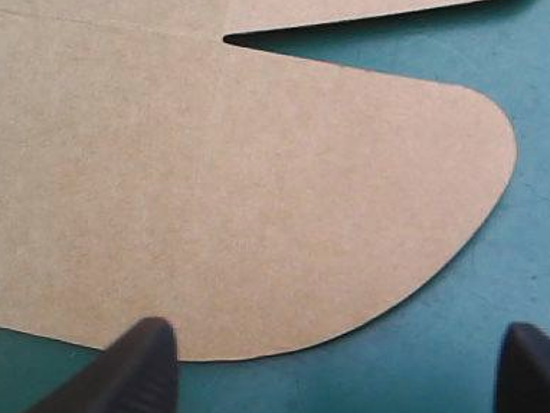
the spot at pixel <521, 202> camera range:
0.203 m
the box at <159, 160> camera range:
0.226 m
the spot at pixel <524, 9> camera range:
0.216 m
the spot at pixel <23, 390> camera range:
0.217 m
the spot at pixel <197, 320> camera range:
0.212 m
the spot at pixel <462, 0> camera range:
0.219 m
